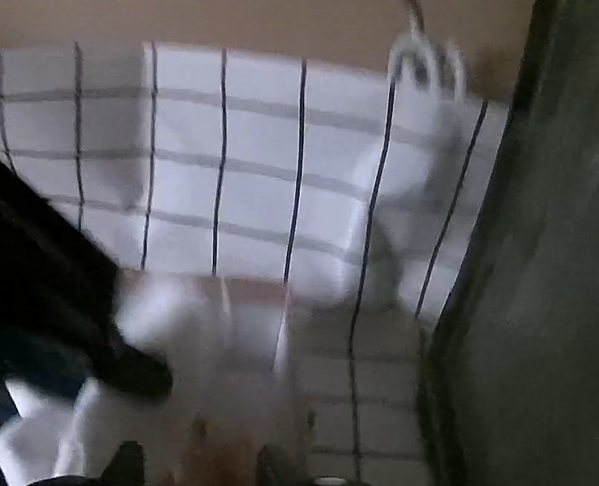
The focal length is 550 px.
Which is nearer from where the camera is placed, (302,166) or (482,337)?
(482,337)

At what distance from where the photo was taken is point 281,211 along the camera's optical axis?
32.3 cm

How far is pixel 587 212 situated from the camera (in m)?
0.193

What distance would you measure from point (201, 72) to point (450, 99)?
0.455ft

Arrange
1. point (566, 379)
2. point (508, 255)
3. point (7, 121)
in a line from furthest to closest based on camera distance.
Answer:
point (7, 121), point (508, 255), point (566, 379)

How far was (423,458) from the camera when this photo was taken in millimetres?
276

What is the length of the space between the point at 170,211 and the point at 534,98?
222 mm

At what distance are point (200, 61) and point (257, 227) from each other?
0.104 m

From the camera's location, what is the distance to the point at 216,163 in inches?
12.70

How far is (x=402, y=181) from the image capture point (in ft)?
0.957

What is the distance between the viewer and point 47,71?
0.939 ft

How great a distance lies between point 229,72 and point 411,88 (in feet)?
0.330

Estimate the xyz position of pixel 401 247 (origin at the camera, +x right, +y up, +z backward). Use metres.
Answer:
(0.059, -0.002, -0.318)

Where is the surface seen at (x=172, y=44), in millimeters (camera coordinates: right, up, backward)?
(-70, 119, -306)

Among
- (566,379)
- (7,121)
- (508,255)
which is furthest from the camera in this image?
(7,121)

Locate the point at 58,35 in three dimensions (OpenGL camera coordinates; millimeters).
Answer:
(-140, 132, -299)

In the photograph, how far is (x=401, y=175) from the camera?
0.954 feet

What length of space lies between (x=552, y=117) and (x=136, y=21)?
0.230 meters

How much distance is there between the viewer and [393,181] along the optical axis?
0.963 ft

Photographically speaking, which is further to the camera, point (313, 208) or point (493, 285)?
point (313, 208)

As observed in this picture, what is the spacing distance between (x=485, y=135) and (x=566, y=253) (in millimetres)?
89

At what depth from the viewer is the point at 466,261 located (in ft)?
0.960
